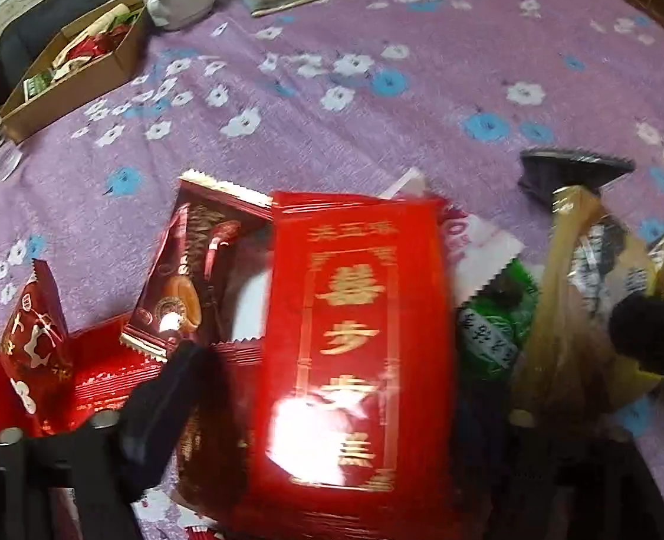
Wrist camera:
The depth at the small red triangular packet near x=33, y=334 is 10.6 cm.
The depth at the brown packet near x=190, y=275 is 12.5 cm.
The depth at the spot at x=400, y=405 is 8.6 cm.
The depth at the purple flowered tablecloth near x=390, y=86 is 20.7 cm.
The depth at the green packet near x=496, y=328 is 10.2 cm.
The depth at the cardboard box near x=84, y=80 is 26.1 cm.
The long red snack packet near x=361, y=352 lies at roughly 9.4 cm from the camera.
